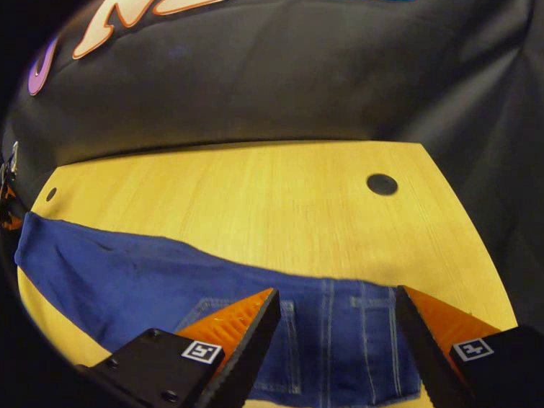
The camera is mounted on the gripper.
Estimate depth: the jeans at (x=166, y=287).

The jeans at (x=166, y=287) has a depth from the camera of 24.9 centimetres.

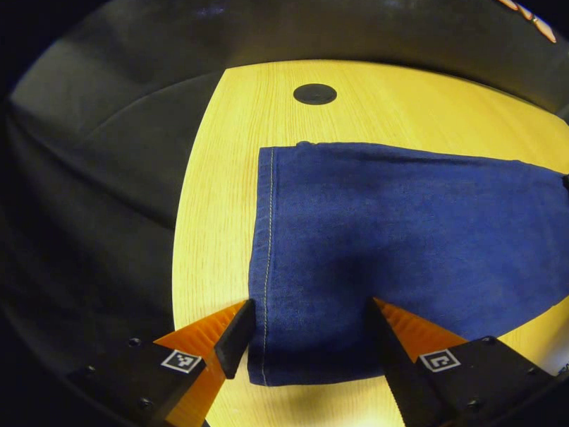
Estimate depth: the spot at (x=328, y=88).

The spot at (x=328, y=88) has a depth from the camera of 26.0 centimetres.

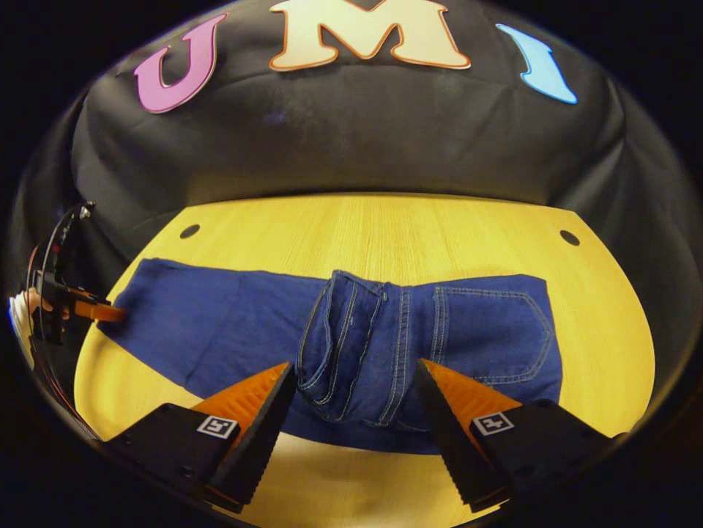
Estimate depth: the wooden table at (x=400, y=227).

The wooden table at (x=400, y=227) has a depth from the camera of 40.4 centimetres.

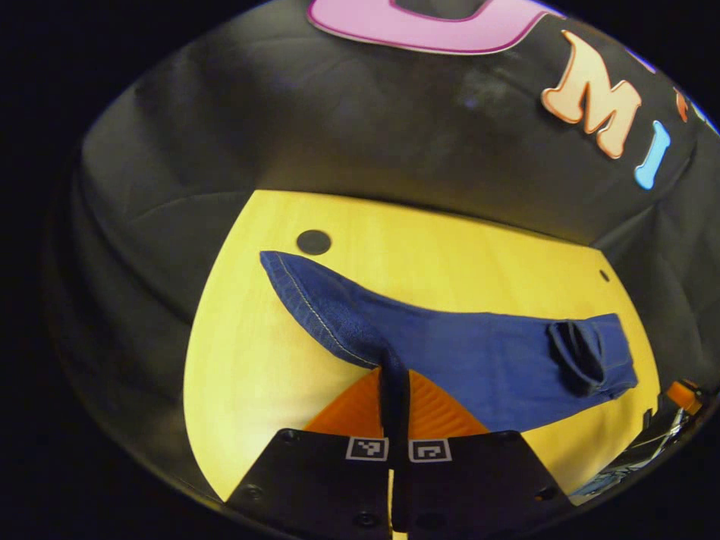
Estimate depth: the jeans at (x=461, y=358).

The jeans at (x=461, y=358) has a depth from the camera of 26.3 centimetres.

